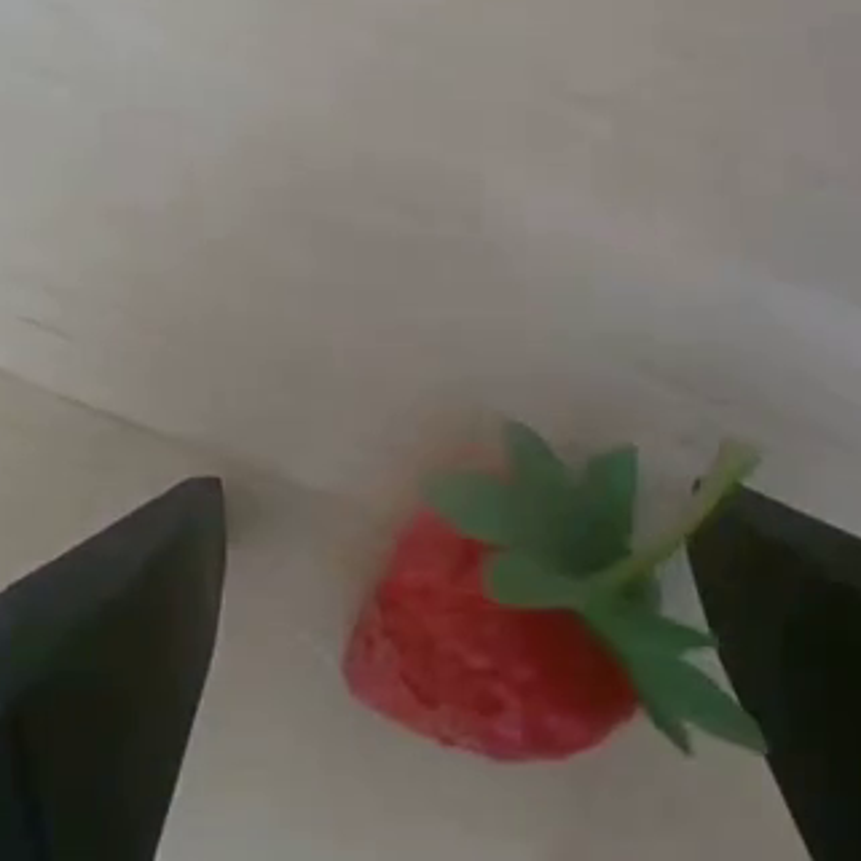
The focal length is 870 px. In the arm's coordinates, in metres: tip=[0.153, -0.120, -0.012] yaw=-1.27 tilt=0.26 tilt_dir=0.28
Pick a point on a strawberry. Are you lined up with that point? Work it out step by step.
Strawberry: pixel (484, 650)
Where the gripper would land: (487, 528)
Offset right in the image ≈ -0.001 m
Offset up in the image ≈ -0.012 m
Image right, in the arm's axes = (cos(yaw), sin(yaw)) = (cos(-1.27), sin(-1.27)) = (0.296, -0.955)
Image up, in the arm's axes = (-sin(yaw), cos(yaw)) = (0.955, 0.296)
Move = offset right * image right + offset up * image up = -0.001 * (0.296, -0.955) + (-0.012) * (0.955, 0.296) = (-0.012, -0.003) m
Goal = tip + move = (0.153, -0.120) + (-0.012, -0.003) = (0.141, -0.123) m
Length of the move = sqrt((-0.012)^2 + (-0.003)^2) = 0.012 m
Lined up (within 0.02 m)? 0.012 < 0.02, so yes
